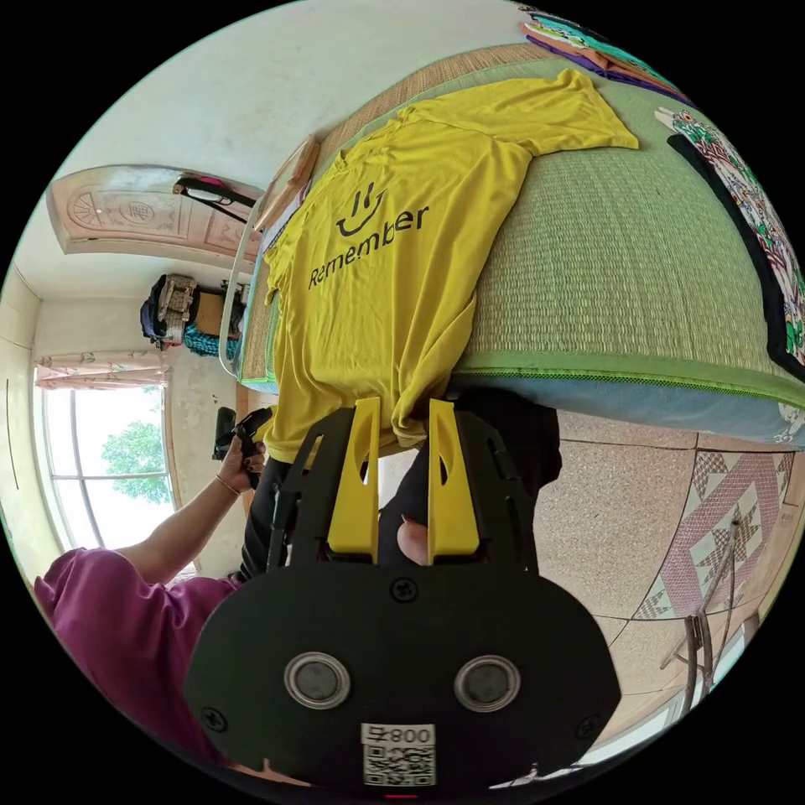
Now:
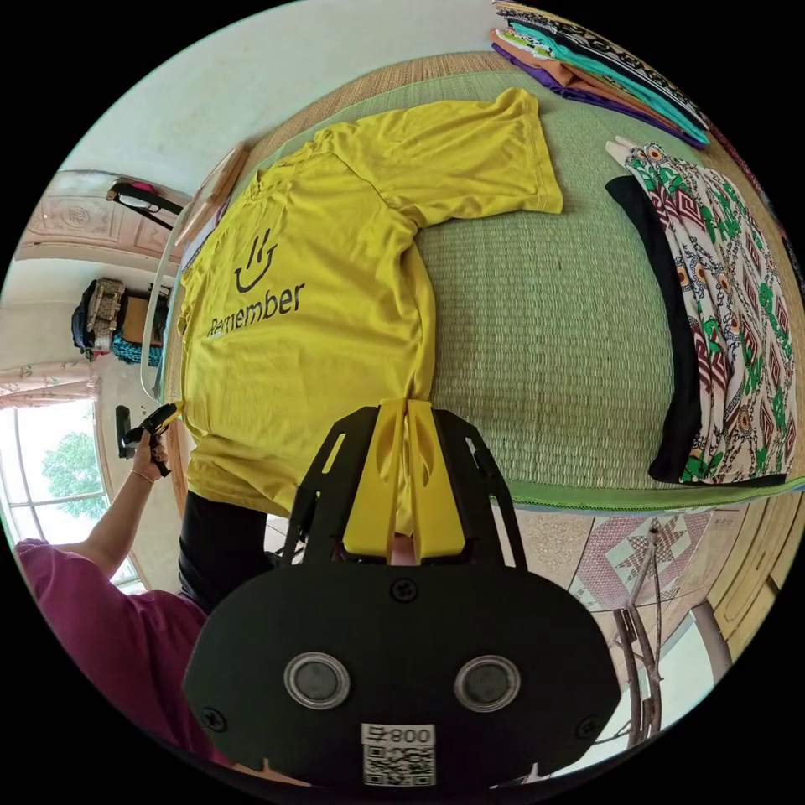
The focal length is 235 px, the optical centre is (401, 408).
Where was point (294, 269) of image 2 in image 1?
[412, 199]
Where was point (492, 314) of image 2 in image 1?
[622, 222]
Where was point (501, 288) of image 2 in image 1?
[622, 205]
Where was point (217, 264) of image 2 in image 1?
[311, 227]
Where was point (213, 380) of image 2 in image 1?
[313, 324]
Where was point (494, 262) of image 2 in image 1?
[610, 184]
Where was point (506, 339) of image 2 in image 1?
[638, 239]
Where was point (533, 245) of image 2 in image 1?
[635, 175]
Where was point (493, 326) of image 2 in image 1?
[625, 231]
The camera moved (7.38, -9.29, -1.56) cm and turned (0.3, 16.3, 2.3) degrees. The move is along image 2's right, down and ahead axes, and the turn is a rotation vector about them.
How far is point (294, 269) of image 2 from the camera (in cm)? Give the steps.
Match in image 1: (412, 199)
Lens distortion: too large to triangulate
Depth by eye ≈ 25.4 cm
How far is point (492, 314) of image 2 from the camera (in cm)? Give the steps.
Match in image 1: (622, 222)
Lens distortion: too large to triangulate
Depth by eye ≈ 16.4 cm
